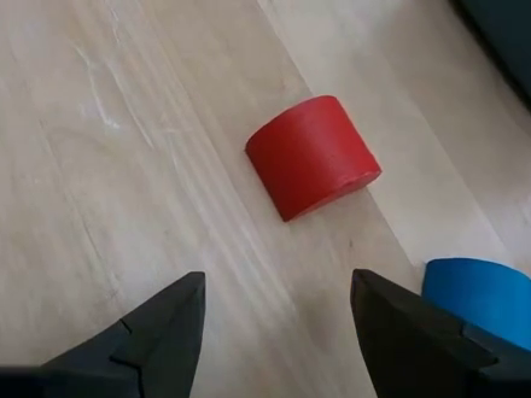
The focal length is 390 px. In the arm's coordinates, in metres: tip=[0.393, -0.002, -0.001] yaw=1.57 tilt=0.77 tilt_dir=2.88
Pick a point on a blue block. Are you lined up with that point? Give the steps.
Blue block: at (483, 300)
Where the gripper would land, going straight down: (272, 290)
Error right in the image ≈ 0.062 m
Error up in the image ≈ -0.003 m
Image right, in the arm's axes = (cos(yaw), sin(yaw)) = (cos(1.57), sin(1.57)) = (0.001, 1.000)
Image up, in the arm's axes = (-sin(yaw), cos(yaw)) = (-1.000, 0.001)
Move = error right × image right + error up × image up = 0.062 × (0.001, 1.000) + (-0.003) × (-1.000, 0.001) = (0.003, 0.062) m
Target = tip + move = (0.393, -0.002) + (0.003, 0.062) = (0.396, 0.060) m
Length of the move = √(0.003² + 0.062²) = 0.062 m
Lined up (within 0.02 m)? 0.062 ≥ 0.02, so no
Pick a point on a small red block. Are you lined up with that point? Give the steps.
Small red block: at (314, 156)
Where the gripper would land, going straight down: (272, 290)
Error right in the image ≈ 0.008 m
Error up in the image ≈ 0.038 m
Image right, in the arm's axes = (cos(yaw), sin(yaw)) = (cos(1.57), sin(1.57)) = (0.001, 1.000)
Image up, in the arm's axes = (-sin(yaw), cos(yaw)) = (-1.000, 0.001)
Move = error right × image right + error up × image up = 0.008 × (0.001, 1.000) + 0.038 × (-1.000, 0.001) = (-0.038, 0.008) m
Target = tip + move = (0.393, -0.002) + (-0.038, 0.008) = (0.355, 0.006) m
Length of the move = √((-0.038)² + 0.008²) = 0.039 m
Lined up (within 0.02 m)? 0.039 ≥ 0.02, so no
